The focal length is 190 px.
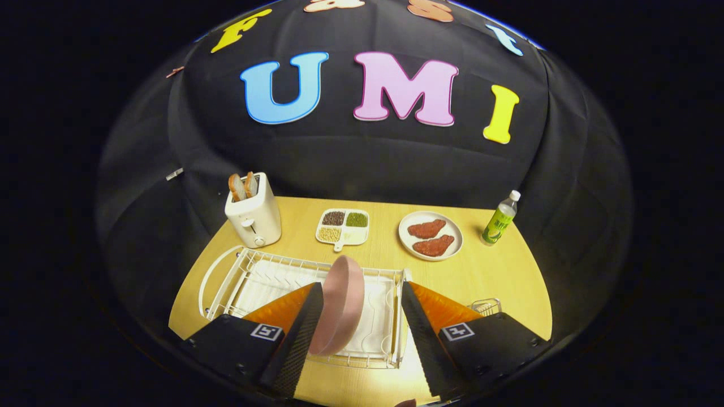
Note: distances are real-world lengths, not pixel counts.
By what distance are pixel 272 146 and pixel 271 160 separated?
0.063m

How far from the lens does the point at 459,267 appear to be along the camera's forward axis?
1.417ft

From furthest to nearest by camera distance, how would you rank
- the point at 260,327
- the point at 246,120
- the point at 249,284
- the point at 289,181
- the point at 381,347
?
the point at 289,181, the point at 246,120, the point at 249,284, the point at 381,347, the point at 260,327

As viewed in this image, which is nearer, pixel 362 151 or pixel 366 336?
pixel 366 336

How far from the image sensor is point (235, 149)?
548mm

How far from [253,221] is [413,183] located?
56.2cm

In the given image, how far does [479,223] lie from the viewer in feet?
1.884

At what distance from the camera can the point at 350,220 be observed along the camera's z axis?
22.01 inches

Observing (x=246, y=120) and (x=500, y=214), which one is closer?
(x=500, y=214)

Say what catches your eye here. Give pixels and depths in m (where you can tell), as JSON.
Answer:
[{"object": "wire basket", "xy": [486, 307]}, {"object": "green bottle", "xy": [500, 219], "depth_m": 0.428}]

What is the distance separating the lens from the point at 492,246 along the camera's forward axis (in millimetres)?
485

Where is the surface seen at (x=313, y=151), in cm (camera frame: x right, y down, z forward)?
(-18.2, -23.4, 58.9)

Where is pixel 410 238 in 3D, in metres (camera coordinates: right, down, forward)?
(0.125, 0.089, 0.514)

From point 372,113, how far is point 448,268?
563 mm

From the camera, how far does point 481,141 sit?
1.851 ft

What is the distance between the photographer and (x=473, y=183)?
2.282 feet

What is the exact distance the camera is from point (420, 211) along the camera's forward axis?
57.5cm

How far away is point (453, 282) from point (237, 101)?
3.053 ft
